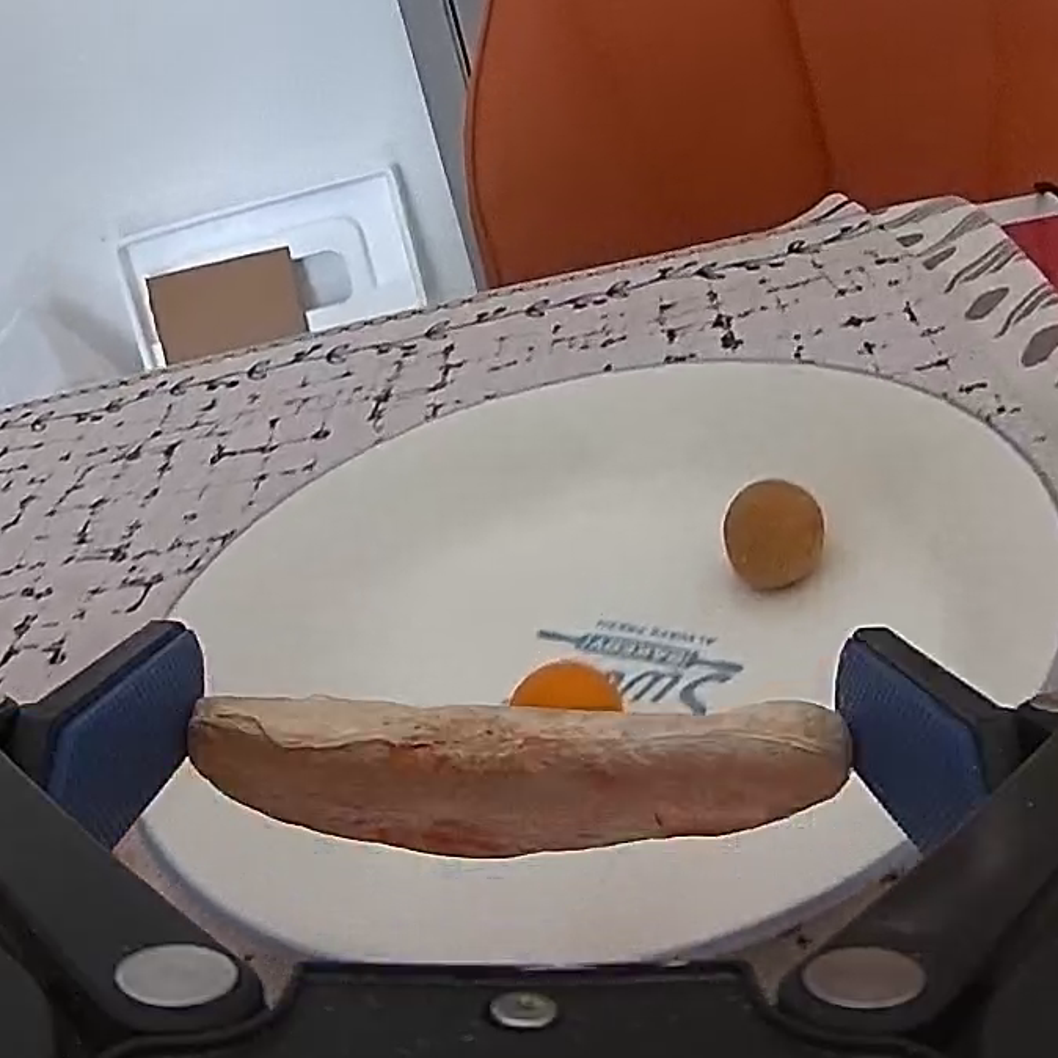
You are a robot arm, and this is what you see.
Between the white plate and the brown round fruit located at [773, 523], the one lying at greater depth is the white plate.
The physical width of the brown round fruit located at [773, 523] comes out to 2.4 centimeters.
